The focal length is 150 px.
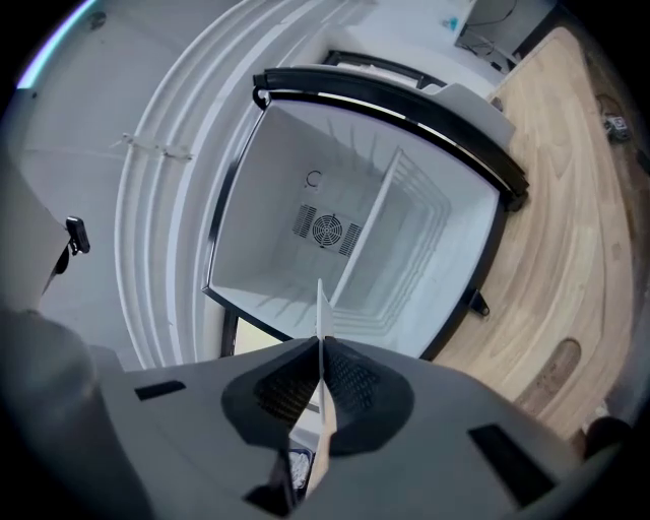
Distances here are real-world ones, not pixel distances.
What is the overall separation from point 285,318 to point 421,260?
339mm

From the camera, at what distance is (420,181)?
0.258m

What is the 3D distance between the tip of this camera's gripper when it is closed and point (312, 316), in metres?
0.227

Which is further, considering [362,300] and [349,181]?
[362,300]

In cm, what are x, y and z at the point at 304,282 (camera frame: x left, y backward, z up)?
(6.1, -44.3, -5.8)

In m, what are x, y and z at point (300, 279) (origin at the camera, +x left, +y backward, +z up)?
(0.073, -0.445, -0.049)

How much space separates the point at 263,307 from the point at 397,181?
1.305ft

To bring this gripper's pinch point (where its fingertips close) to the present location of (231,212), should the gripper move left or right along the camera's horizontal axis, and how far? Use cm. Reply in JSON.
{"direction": "left", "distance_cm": 16.1}

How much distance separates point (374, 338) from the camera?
1.080ft

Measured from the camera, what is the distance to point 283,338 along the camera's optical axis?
0.253 m

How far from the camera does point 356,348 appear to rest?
0.087 m

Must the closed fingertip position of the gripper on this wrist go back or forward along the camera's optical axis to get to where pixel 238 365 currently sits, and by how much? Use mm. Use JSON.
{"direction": "back", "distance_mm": 45}

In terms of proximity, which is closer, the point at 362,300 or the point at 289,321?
the point at 289,321

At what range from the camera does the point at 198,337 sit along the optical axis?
1.125 meters

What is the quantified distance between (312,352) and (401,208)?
1.327ft

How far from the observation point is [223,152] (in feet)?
2.530

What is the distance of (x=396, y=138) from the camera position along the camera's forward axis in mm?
184

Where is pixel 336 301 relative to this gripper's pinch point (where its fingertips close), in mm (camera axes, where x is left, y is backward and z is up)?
(-27, -156, -14)

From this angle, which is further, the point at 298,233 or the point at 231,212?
the point at 298,233

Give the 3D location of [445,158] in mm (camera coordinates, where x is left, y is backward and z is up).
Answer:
(-181, -169, 157)

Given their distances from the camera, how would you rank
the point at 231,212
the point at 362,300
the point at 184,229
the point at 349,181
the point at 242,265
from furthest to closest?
the point at 184,229, the point at 362,300, the point at 349,181, the point at 242,265, the point at 231,212

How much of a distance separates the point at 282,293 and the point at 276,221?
19.5 centimetres

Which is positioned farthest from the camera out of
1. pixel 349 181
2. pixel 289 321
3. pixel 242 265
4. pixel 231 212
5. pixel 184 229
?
pixel 184 229

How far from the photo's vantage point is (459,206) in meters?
0.242

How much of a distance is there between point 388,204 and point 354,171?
0.124m

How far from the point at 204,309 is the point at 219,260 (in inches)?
44.93

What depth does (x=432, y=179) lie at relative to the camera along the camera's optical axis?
9.12 inches
